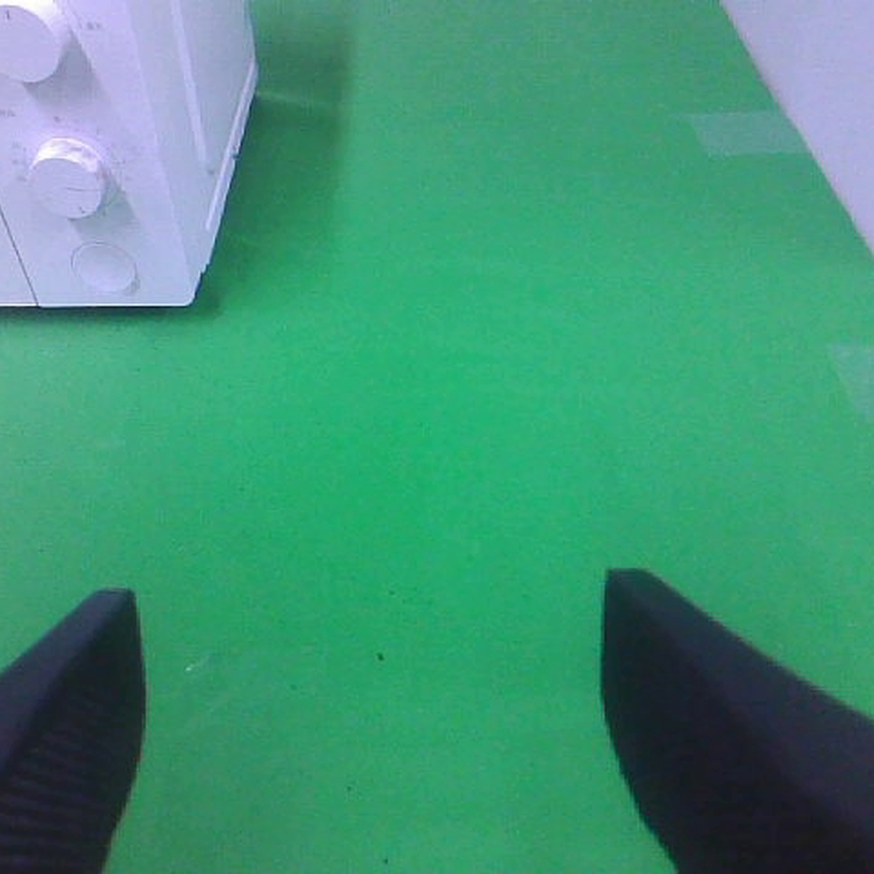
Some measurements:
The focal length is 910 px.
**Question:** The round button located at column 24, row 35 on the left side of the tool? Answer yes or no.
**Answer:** Yes

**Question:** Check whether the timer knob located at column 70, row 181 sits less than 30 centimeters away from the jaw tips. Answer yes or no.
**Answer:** No

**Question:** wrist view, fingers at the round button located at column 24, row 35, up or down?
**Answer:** up

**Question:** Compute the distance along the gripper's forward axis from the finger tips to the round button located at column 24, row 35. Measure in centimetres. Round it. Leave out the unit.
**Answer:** 33

